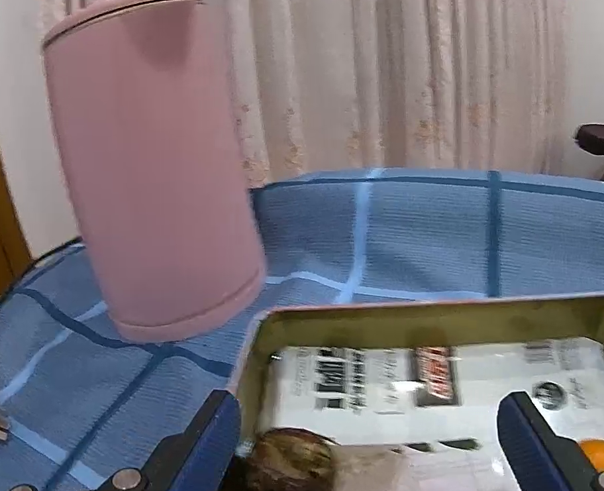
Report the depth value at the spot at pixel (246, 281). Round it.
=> 0.30 m
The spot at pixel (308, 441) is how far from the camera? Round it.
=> 0.15 m
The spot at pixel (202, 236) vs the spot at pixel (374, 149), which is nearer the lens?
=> the spot at pixel (202, 236)
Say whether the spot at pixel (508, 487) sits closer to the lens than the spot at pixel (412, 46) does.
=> yep
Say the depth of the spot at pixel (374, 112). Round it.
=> 1.23 m
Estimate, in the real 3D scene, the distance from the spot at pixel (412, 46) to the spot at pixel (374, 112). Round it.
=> 0.26 m
